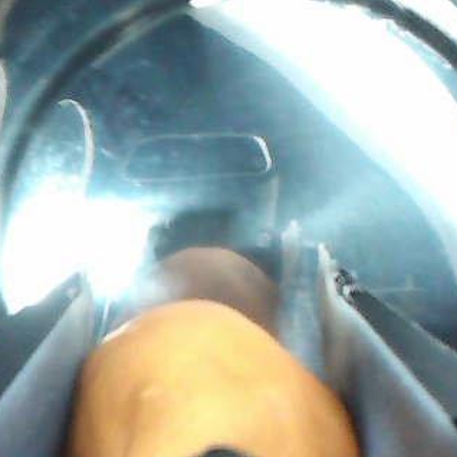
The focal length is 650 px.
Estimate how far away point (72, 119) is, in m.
0.181
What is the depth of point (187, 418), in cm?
8.0
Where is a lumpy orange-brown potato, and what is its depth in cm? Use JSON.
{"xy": [190, 381], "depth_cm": 8.4}
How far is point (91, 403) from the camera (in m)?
0.091
